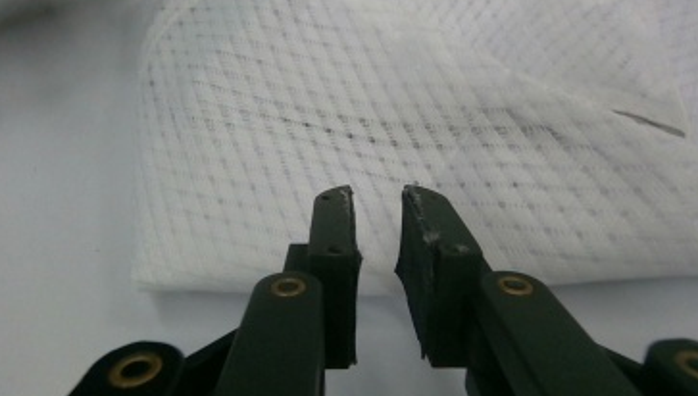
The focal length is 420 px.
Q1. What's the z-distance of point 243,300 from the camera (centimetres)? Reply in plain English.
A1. Depth: 13.2 centimeters.

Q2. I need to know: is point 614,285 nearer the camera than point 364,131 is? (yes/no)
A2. Yes

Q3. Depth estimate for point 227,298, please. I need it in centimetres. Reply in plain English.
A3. About 13.6 centimeters.

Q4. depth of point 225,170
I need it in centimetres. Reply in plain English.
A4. 15.5 centimeters from the camera.

